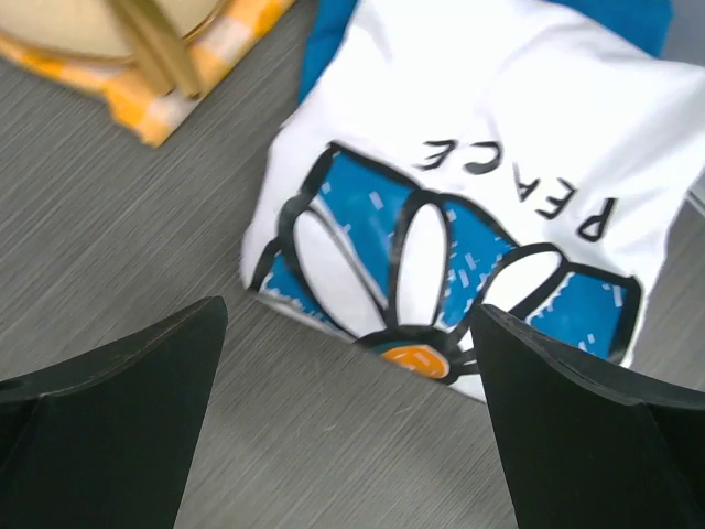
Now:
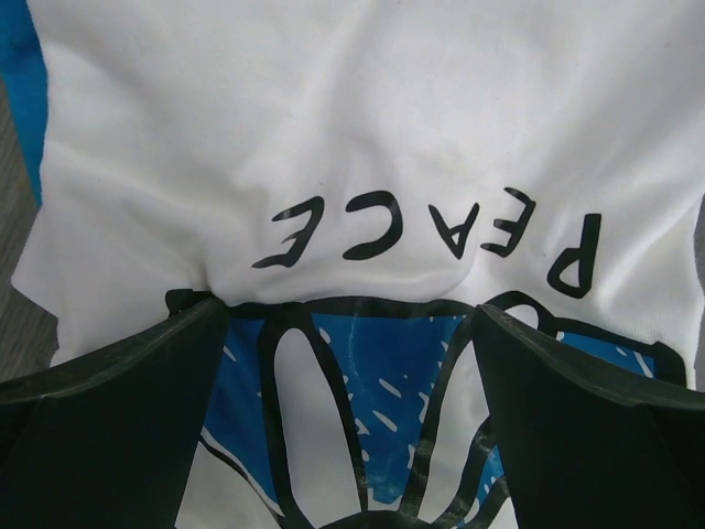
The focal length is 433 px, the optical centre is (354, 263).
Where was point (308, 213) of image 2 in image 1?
[446, 146]
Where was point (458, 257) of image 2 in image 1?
[521, 201]
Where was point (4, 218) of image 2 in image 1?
[270, 117]
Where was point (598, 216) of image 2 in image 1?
[615, 200]
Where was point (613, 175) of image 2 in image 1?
[628, 178]
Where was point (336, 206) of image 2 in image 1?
[465, 144]
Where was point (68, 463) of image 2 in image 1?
on the gripper
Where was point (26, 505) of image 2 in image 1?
on the gripper
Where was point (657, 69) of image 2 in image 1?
[665, 125]
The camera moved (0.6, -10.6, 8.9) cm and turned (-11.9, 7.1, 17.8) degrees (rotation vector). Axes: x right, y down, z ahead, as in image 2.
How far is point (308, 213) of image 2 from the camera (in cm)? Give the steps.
Same point in image 1: (446, 146)
Lens distortion: small
Without the rotation = (446, 146) rotated by (11.9, -7.1, -17.8) degrees = (340, 29)
Parallax in y = 29 - 213 = -184 px
Pixels from centre = 29 - 263 = -234 px
Depth = (focal length × move down - pixels from centre × move ahead) / parallax = (433 × (-10.6) - (-234) × 8.9) / (-184) = (-4589.8 - (-2082.6)) / (-184) = -2507.2 / (-184) = 13.6 cm
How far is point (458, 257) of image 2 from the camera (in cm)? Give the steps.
Same point in image 1: (521, 201)
Lens distortion: small
Without the rotation = (521, 201) rotated by (11.9, -7.1, -17.8) degrees = (430, 68)
Parallax in y = 68 - 257 = -189 px
Pixels from centre = 68 - 263 = -195 px
Depth = (focal length × move down - pixels from centre × move ahead) / parallax = (433 × (-10.6) - (-195) × 8.9) / (-189) = (-4589.8 - (-1735.5)) / (-189) = -2854.3 / (-189) = 15.1 cm
